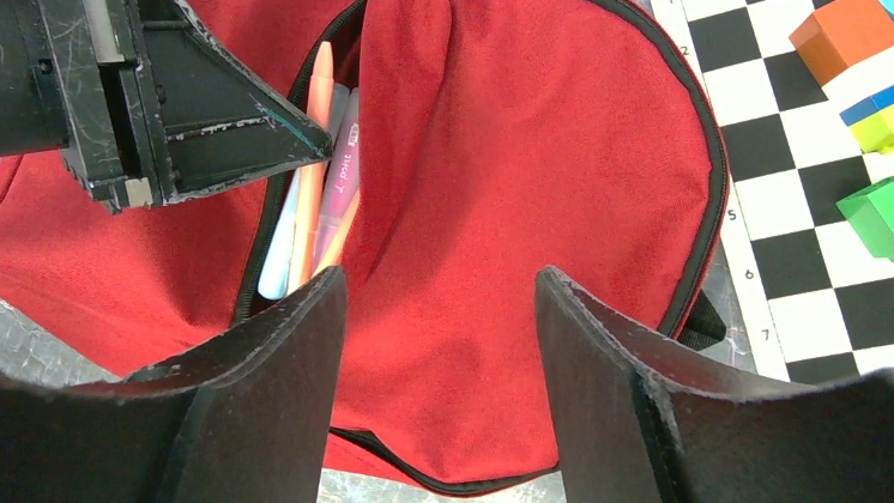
The backpack at (542,161) is positioned to the gripper's right.
Aligning the TCP with the black strap at (704,332) requires a shift to the right.
Relative to the camera, the backpack at (542,161) sits at a depth of 28.9 cm.
The TCP must translate sideways to align with the black-and-white chequered board at (849,314), by 23.8 cm right.
From the hand's current position, the pink marker at (344,168) is to the left.
